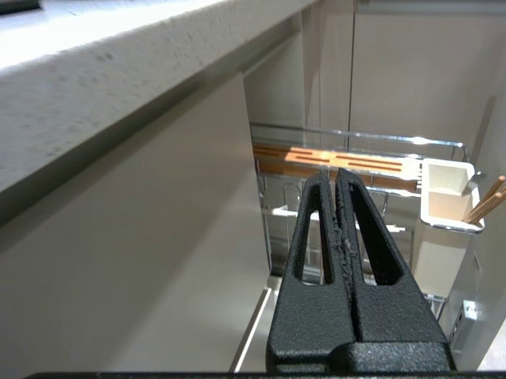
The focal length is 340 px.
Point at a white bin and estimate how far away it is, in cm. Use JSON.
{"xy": [444, 235], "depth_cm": 47.1}
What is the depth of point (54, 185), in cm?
18.3
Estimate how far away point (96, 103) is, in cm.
15.8
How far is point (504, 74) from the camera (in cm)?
57.1
